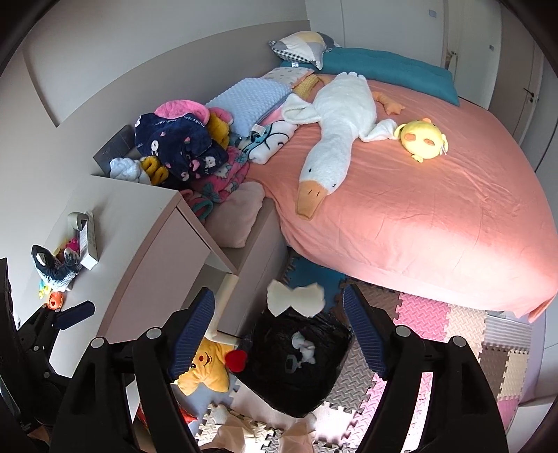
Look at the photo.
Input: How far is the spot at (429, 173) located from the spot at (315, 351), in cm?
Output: 80.6 cm
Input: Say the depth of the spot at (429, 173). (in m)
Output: 0.618 m
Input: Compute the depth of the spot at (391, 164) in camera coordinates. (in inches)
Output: 26.0 in
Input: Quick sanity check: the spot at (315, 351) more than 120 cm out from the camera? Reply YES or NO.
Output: NO
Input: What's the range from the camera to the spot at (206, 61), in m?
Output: 0.733 m
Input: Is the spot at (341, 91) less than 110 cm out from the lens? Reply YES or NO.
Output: YES
